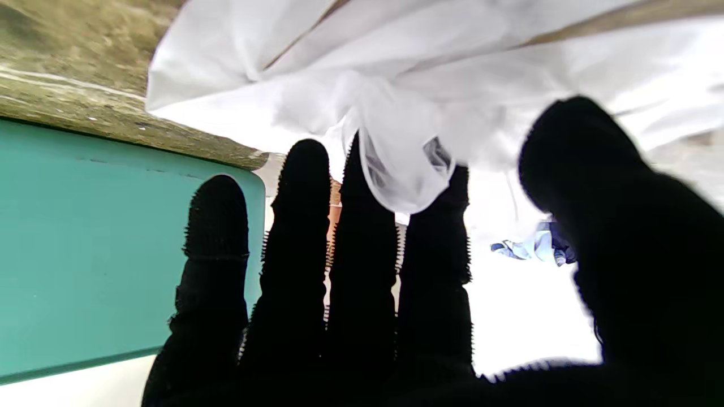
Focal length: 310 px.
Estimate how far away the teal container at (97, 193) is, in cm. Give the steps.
Real size: about 14.5 cm
Edges: (132, 145), (132, 357)
Apparent size = 357 - 145 = 212 px
Distance = focal length * real size / apparent size = 310 * 14.5 / 212 = 21.2 cm
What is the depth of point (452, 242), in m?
0.103
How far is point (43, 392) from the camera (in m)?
0.449
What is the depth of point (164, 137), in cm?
19.9
